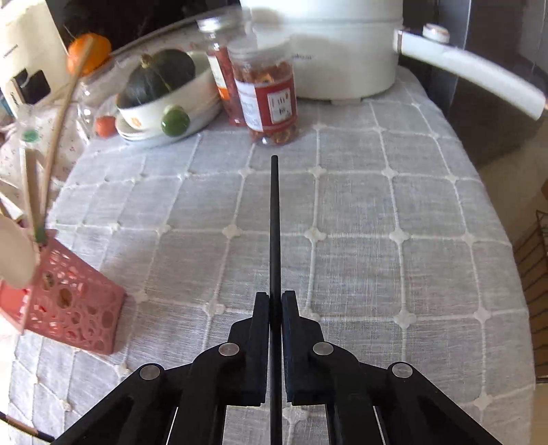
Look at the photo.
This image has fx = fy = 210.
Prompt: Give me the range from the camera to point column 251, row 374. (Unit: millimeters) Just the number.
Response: 69

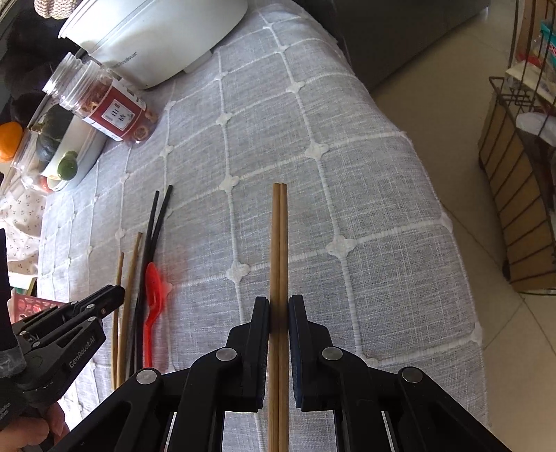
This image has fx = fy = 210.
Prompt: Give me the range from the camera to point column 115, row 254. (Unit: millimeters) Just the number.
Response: 234

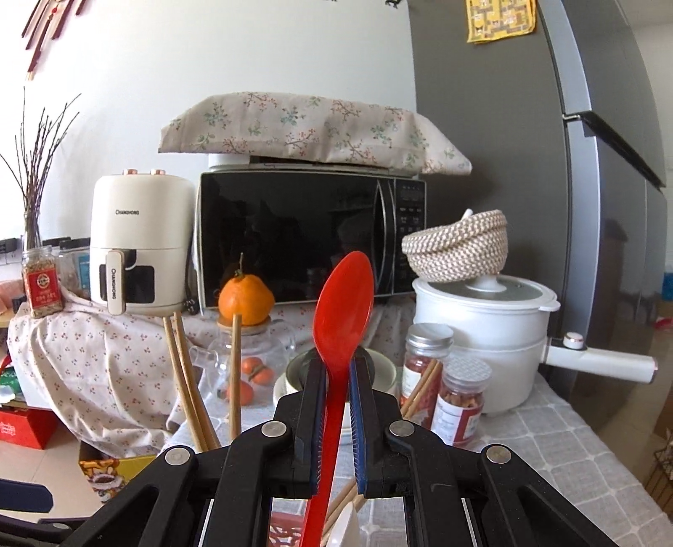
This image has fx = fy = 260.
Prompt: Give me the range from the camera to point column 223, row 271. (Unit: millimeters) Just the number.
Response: 524

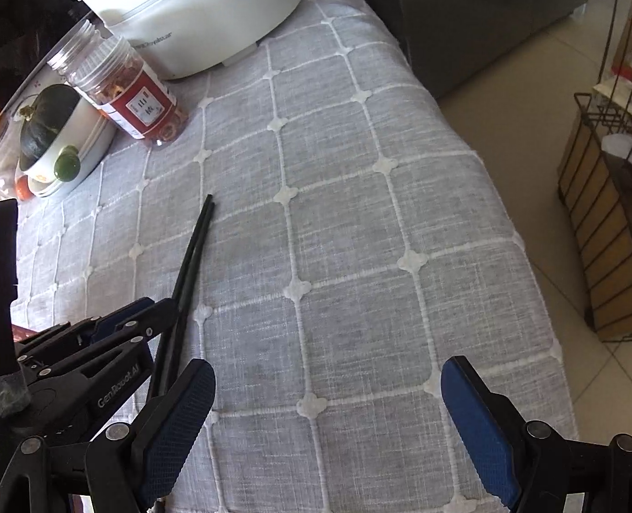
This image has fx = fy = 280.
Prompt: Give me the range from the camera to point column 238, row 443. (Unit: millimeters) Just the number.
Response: 181

